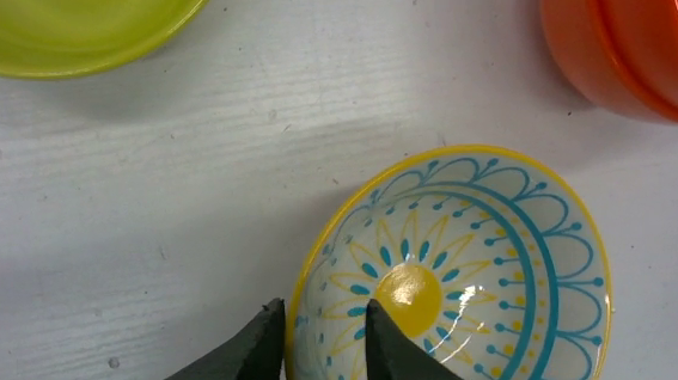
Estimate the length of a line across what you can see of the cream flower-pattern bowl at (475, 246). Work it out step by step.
True span ≈ 11.7 cm
Opposite edges: (287, 376), (596, 229)
Span in the image = √((596 − 287)² + (376 − 229)²) = 342 px
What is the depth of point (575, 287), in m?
0.174
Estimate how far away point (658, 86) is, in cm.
14.0
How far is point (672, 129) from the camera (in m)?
0.225
